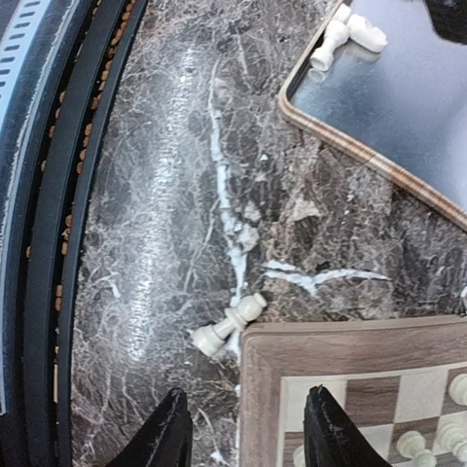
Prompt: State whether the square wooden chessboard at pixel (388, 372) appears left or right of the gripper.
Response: I'm going with right.

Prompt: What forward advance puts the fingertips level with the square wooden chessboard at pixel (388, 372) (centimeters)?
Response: That'd be 4.6 centimeters.

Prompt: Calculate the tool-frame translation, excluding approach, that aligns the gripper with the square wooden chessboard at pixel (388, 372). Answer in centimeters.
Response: The gripper should go 7.3 centimeters to the right and 4.4 centimeters down.

